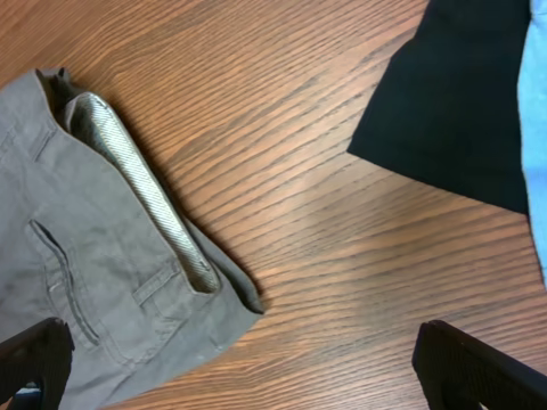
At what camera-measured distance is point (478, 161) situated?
0.249 m

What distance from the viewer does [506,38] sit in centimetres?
22.7

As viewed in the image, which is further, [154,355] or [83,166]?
[154,355]

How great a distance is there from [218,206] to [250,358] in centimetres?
13.1

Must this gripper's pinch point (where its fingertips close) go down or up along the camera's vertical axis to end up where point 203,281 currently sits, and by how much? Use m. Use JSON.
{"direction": "down", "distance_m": 0.027}

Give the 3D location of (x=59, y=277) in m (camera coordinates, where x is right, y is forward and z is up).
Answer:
(-0.196, 0.322, -0.066)

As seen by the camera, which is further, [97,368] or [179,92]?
[97,368]

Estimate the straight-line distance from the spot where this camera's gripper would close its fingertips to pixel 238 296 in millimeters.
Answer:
201

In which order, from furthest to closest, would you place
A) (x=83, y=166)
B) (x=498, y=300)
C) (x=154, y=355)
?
(x=154, y=355), (x=83, y=166), (x=498, y=300)

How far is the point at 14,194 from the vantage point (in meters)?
0.316

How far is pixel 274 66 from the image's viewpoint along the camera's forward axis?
27.7cm

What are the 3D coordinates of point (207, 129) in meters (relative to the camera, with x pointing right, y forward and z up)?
(-0.053, 0.296, 0.061)

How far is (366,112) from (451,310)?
15.1cm

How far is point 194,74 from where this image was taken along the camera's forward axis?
293 mm

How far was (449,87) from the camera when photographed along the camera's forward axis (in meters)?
0.243

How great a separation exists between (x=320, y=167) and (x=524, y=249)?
14.2 cm

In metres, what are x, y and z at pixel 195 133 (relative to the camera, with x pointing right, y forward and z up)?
(-0.064, 0.299, 0.058)

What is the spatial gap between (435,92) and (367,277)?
13.5 centimetres

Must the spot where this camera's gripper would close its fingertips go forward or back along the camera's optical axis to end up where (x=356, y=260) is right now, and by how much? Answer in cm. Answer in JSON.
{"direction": "forward", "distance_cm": 18.6}

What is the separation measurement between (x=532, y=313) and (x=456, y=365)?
221mm

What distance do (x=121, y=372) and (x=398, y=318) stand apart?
24.3 cm

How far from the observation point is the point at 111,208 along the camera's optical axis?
296mm

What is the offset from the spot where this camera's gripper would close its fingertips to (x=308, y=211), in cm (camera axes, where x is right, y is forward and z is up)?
(3.4, 19.0, 3.0)

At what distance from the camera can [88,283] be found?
1.024ft

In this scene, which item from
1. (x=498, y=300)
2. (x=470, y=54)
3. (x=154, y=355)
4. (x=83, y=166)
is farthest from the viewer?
(x=154, y=355)

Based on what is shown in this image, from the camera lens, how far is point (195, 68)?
0.292 m
